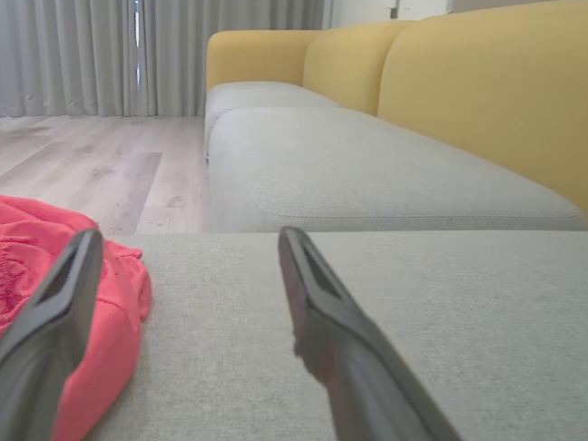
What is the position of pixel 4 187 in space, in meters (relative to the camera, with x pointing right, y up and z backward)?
(-1.204, 0.138, -1.649)

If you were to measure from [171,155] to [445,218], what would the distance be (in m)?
1.873

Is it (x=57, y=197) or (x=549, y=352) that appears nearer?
(x=549, y=352)

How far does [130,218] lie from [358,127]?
2.650 ft

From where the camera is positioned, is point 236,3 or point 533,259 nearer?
point 533,259

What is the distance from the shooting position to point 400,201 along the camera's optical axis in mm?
735

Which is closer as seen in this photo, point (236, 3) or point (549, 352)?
point (549, 352)

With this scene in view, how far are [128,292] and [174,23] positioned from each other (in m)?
3.629

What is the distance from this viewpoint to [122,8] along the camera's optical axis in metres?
3.269

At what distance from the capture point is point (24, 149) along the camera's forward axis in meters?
2.289

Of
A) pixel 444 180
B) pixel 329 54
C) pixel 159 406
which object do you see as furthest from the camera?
pixel 329 54

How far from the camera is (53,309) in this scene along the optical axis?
2.84 inches

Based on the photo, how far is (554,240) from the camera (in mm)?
543

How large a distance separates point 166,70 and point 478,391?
3.667 meters

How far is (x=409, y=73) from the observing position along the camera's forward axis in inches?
60.04

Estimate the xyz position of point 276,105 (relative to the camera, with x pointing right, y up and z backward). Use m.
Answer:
(-0.068, 0.431, -1.678)

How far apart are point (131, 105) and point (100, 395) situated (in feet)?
12.174

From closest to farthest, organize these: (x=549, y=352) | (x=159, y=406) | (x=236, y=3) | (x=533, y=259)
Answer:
(x=159, y=406) < (x=549, y=352) < (x=533, y=259) < (x=236, y=3)

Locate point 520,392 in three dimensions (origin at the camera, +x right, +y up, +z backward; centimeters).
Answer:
(12.8, -10.0, -29.2)

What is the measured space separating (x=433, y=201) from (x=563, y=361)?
44.2 cm

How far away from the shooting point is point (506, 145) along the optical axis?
3.490ft

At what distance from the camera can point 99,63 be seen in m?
3.365

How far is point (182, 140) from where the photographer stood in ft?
9.112
